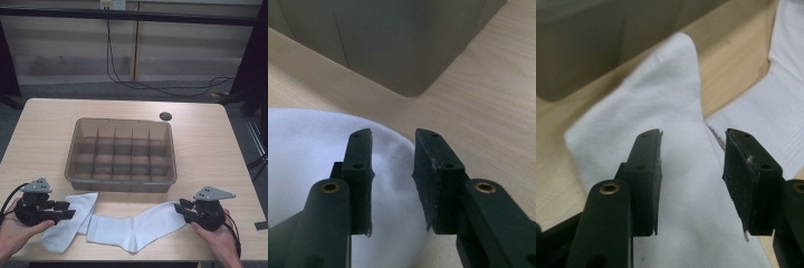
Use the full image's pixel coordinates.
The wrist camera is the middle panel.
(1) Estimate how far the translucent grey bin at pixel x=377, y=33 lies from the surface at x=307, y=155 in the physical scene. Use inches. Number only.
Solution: 3.1
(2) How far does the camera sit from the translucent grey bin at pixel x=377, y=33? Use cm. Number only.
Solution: 12.6
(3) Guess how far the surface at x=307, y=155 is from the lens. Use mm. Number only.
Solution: 136
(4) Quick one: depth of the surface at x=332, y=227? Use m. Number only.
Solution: 0.054
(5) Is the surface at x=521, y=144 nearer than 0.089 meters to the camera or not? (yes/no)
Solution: No
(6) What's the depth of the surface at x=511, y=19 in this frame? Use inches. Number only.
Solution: 8.2
